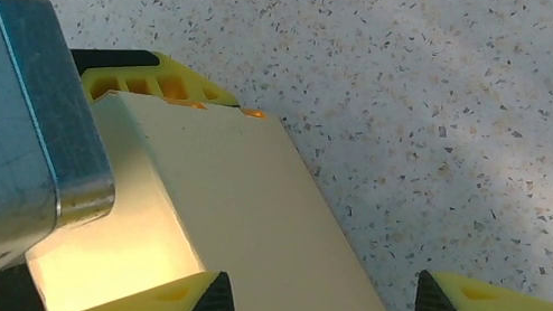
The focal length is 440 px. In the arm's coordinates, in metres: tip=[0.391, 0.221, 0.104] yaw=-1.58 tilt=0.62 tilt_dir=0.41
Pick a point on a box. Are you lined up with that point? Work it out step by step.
Box: pixel (275, 238)
Going straight down, the gripper lands at: (387, 234)
Gap right in the image ≈ -0.026 m
Gap up in the image ≈ 0.006 m
Image right, in the arm's axes = (cos(yaw), sin(yaw)) = (cos(-1.58), sin(-1.58)) = (-0.009, -1.000)
Image up, in the arm's axes = (-sin(yaw), cos(yaw)) = (1.000, -0.009)
Move = gap right · image right + gap up · image up = -0.026 · (-0.009, -1.000) + 0.006 · (1.000, -0.009) = (0.006, 0.026) m
Goal = tip + move = (0.391, 0.221) + (0.006, 0.026) = (0.397, 0.247) m
Distance to move = √(0.006² + 0.026²) = 0.027 m
Lined up (within 0.02 m)? 0.027 ≥ 0.02, so no
